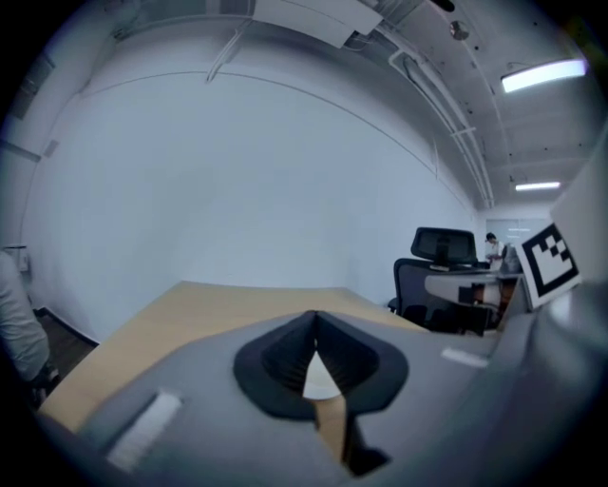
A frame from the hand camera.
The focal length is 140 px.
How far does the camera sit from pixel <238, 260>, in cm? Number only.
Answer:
60.1
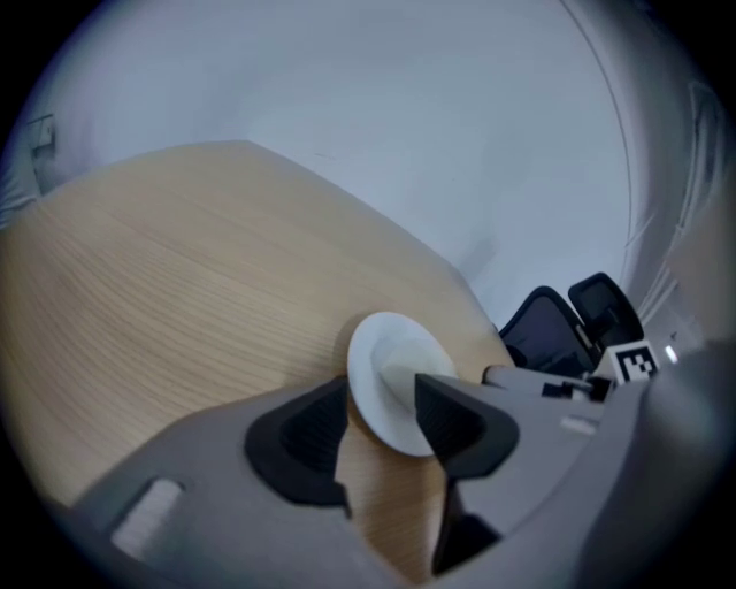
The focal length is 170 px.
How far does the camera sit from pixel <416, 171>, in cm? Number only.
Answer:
41.4
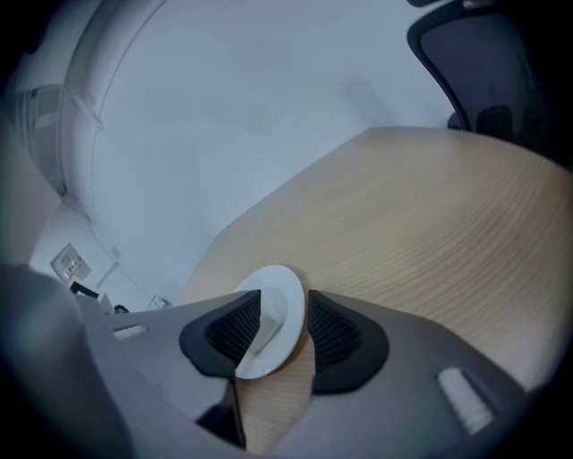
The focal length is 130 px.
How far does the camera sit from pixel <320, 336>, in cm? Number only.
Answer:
7.4
